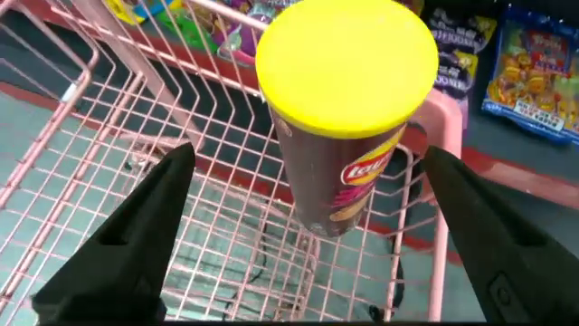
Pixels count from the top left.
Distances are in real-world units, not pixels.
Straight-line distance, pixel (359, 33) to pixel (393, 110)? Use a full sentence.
Measured in 3D, the distance from pixel (359, 33) to pixel (393, 110) is 3.8 centimeters.
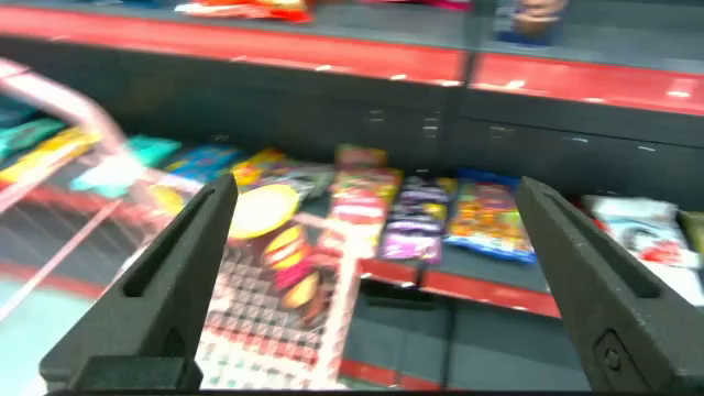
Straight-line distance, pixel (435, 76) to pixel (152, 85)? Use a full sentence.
Measured in 3D, the distance from pixel (435, 76) to pixel (152, 85) is 79.5 centimeters.
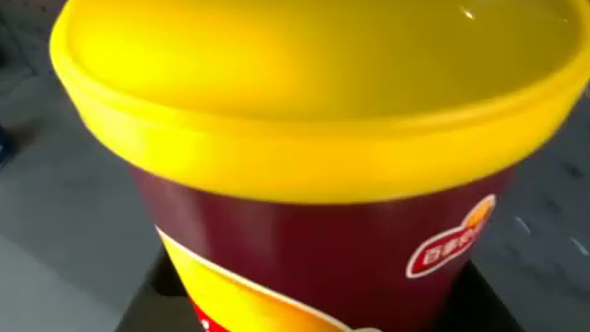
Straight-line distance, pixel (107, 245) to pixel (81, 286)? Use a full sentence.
Measured in 3D, the distance from pixel (107, 245) to pixel (81, 286) is 3.3 centimeters.
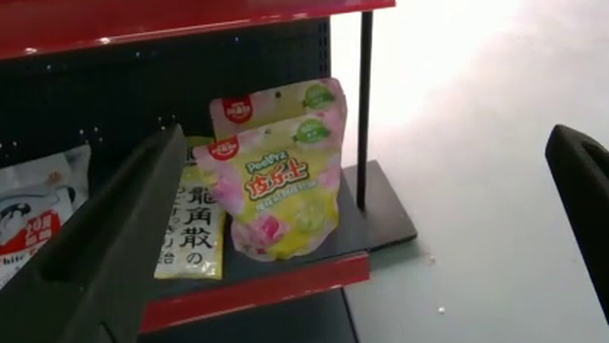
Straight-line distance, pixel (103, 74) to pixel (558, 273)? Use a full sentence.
Measured in 3D, the distance from pixel (103, 74) to pixel (558, 273) is 113.1 centimeters.
